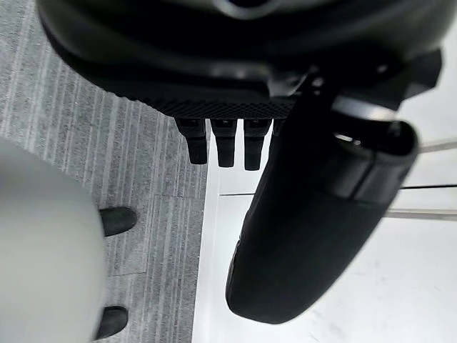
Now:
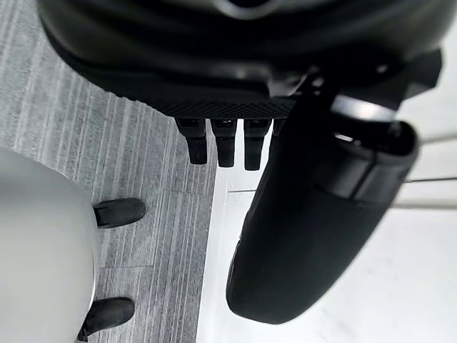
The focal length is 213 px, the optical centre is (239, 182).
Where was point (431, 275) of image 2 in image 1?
[418, 282]
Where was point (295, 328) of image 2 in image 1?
[289, 332]
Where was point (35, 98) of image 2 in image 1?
[16, 105]
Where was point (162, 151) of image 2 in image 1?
[151, 156]
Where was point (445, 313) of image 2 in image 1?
[432, 319]
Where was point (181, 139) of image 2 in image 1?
[170, 143]
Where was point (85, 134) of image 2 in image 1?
[70, 141]
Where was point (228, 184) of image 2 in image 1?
[219, 187]
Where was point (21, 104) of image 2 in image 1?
[2, 113]
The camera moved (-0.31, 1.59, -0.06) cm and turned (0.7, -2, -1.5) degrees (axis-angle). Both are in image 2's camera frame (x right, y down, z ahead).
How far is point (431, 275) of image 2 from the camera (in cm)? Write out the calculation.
Match in image 1: (418, 282)
Lens distortion: small
With the camera's turn undone = (418, 282) rotated by (-0.7, 2, 1.5) degrees = (429, 293)
Shift in y = 293 - 275 = 18 px
Pixels from centre = 293 - 182 = 111 px
Depth = (focal length × move down - pixels from centre × move ahead) / shift = (213 × 1.59 - 111 × (-0.06)) / 18 = (338.67 - (-6.66)) / 18 = 345.33 / 18 = 19.2 cm
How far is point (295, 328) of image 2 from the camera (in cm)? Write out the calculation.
Match in image 1: (289, 332)
Lens distortion: small
With the camera's turn undone = (289, 332) rotated by (-0.7, 2, 1.5) degrees = (293, 339)
Shift in y = 339 - 328 = 11 px
Pixels from centre = 339 - 182 = 157 px
Depth = (focal length × move down - pixels from centre × move ahead) / shift = (213 × 1.59 - 157 × (-0.06)) / 11 = (338.67 - (-9.42)) / 11 = 348.09 / 11 = 31.6 cm
